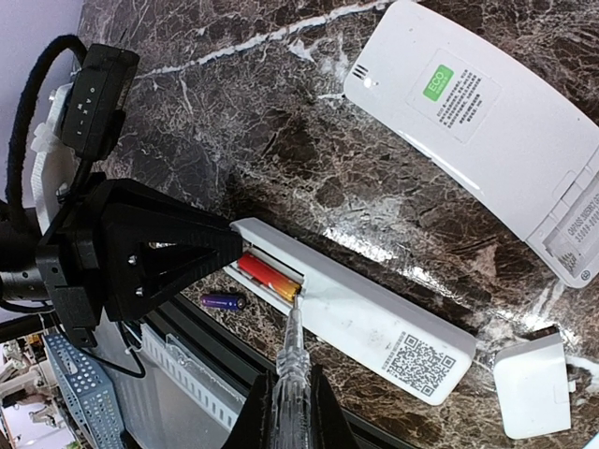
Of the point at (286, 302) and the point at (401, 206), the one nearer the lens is the point at (401, 206).
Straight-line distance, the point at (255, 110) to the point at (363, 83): 8 cm.
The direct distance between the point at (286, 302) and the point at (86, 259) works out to 11 cm.
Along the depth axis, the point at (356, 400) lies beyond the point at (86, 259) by 5 cm.
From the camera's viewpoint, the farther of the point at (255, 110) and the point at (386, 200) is the point at (255, 110).
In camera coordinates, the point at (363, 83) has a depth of 13 cm.
